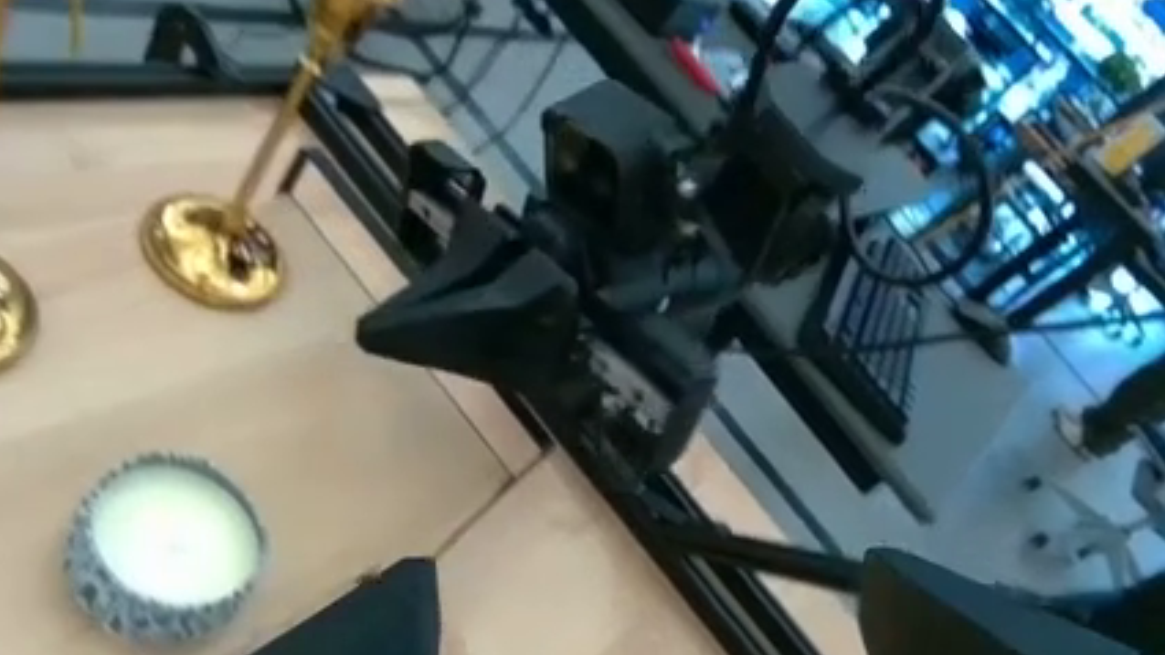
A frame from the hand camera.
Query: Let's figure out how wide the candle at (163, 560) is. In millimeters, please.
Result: 59 millimetres.
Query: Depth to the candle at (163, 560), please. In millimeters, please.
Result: 287 millimetres.
